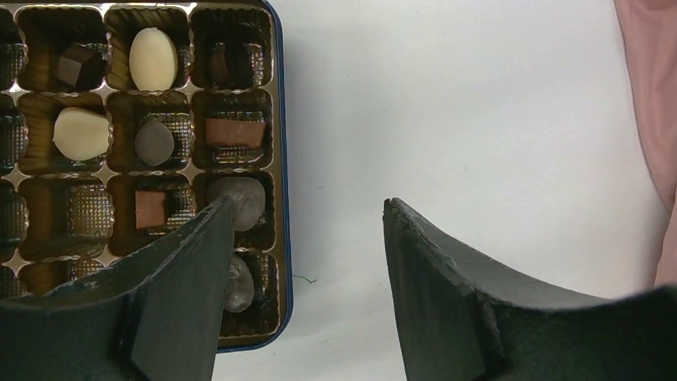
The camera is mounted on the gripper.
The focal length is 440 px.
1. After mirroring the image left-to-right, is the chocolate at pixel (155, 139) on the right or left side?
Right
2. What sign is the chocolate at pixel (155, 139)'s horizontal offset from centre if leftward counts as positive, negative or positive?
Positive
